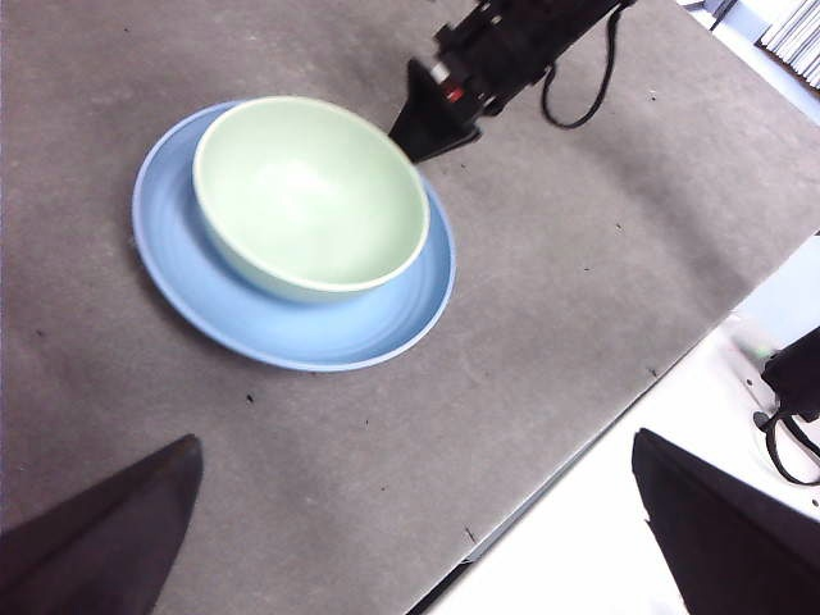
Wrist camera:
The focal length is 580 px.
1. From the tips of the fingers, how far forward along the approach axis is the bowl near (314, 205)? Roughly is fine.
32 centimeters.
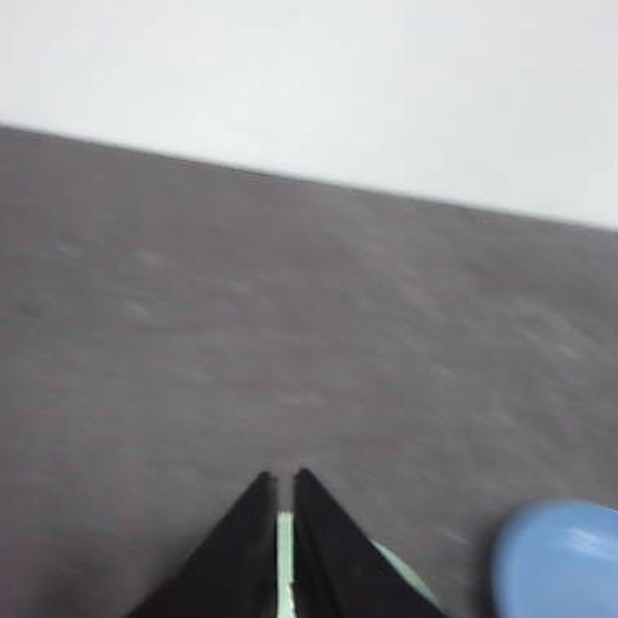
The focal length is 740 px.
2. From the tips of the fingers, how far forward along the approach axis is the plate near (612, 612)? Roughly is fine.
27 centimeters.
